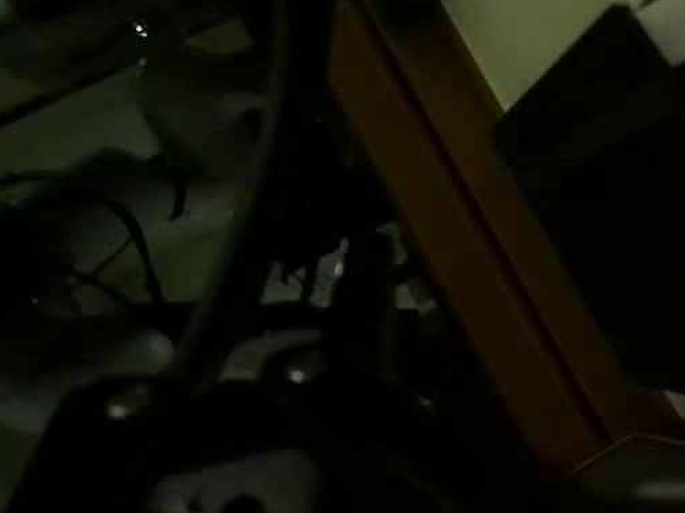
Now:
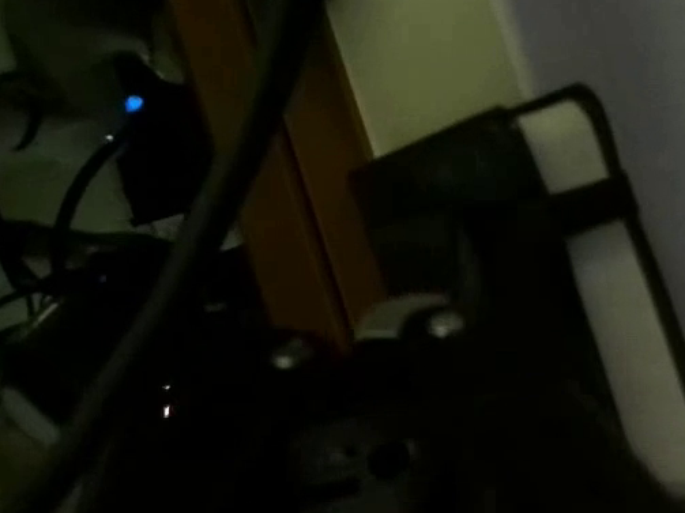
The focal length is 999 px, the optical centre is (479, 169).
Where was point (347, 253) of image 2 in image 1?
[502, 210]
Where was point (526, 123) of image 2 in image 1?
[640, 13]
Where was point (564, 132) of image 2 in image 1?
[673, 14]
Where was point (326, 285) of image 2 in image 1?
[488, 243]
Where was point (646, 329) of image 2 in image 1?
out of view
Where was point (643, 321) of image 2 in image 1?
out of view
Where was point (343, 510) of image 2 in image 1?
on the gripper
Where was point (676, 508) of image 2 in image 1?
on the gripper
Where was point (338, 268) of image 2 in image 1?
[496, 225]
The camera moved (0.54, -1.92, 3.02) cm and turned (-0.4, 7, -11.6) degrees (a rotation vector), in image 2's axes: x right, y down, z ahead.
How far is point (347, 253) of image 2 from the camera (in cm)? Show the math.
In image 1: (502, 210)
Lens distortion: small
With the camera's turn undone = (502, 210) rotated by (0.4, -7, 11.6) degrees = (372, 195)
Disparity in y = 195 - 253 = -58 px
Pixels from centre = 195 - 169 = 26 px
Depth = (focal length * move down - pixels from centre * move ahead) / disparity = (999 * (-1.92) - 26 * 3.02) / (-58) = (-1918.08 - 78.52) / (-58) = -1996.6 / (-58) = 34.4 cm
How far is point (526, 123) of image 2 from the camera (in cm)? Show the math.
In image 1: (640, 13)
Lens distortion: small
With the camera's turn undone = (640, 13) rotated by (0.4, -7, 11.6) degrees = (546, 31)
Disparity in y = 31 - 123 = -92 px
Pixels from centre = 31 - 169 = -138 px
Depth = (focal length * move down - pixels from centre * move ahead) / disparity = (999 * (-1.92) - (-138) * 3.02) / (-92) = (-1918.08 - (-416.76)) / (-92) = -1501.32 / (-92) = 16.3 cm
